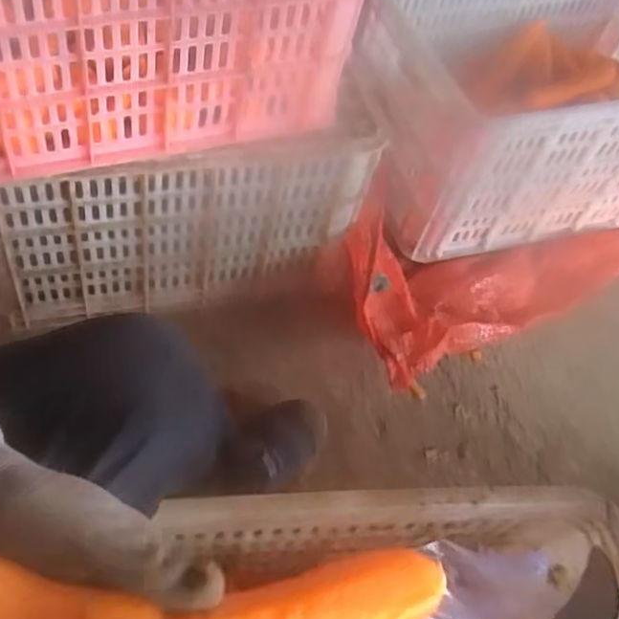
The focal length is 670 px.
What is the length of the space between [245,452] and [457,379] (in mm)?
304

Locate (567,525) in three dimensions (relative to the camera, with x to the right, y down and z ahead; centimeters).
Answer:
(20.7, 17.4, 60.6)

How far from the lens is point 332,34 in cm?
63.2

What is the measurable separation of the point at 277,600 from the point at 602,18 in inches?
44.49

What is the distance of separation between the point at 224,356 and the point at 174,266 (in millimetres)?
135

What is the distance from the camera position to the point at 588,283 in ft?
3.327

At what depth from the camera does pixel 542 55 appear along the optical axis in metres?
1.036

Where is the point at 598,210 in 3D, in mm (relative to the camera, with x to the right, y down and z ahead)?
(411, -150, 1033)

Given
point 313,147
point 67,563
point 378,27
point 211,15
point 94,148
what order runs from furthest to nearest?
point 378,27 > point 313,147 > point 94,148 > point 211,15 > point 67,563

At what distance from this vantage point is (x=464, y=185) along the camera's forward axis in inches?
34.70

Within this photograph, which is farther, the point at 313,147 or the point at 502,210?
the point at 502,210

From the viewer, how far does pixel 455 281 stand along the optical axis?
97.6cm

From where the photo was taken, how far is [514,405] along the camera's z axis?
908 millimetres

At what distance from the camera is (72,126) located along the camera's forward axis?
59.9 centimetres

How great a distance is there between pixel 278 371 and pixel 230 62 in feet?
1.315

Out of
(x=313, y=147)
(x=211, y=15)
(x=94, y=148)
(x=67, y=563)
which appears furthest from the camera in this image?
(x=313, y=147)

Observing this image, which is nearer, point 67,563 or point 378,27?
point 67,563

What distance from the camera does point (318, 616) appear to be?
282 mm

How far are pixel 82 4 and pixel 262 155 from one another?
25.5 cm

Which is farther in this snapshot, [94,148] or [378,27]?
[378,27]

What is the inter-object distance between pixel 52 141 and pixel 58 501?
1.469ft

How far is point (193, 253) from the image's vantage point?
802 millimetres

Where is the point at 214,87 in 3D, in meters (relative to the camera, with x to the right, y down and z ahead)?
(-0.093, -0.216, 0.626)
